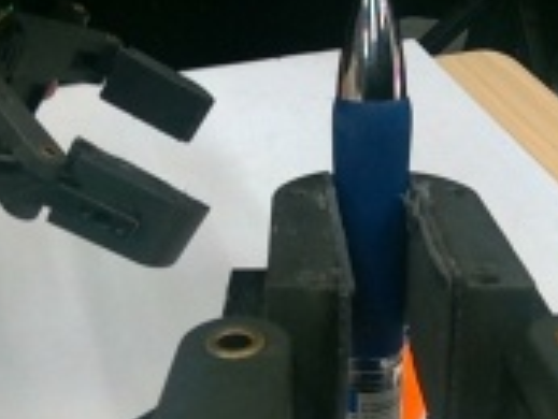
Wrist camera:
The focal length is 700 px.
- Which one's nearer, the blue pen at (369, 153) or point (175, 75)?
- The blue pen at (369, 153)
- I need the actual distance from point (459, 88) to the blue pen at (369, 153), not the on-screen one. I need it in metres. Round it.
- ~0.45 m
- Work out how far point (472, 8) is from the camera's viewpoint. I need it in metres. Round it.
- ~1.45 m
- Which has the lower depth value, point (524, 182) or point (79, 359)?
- Point (79, 359)
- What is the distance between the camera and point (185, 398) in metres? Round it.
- ~0.06 m
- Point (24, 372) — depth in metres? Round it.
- ~0.31 m
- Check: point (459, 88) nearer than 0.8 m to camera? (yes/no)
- Yes
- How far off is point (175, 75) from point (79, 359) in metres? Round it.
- ~0.13 m
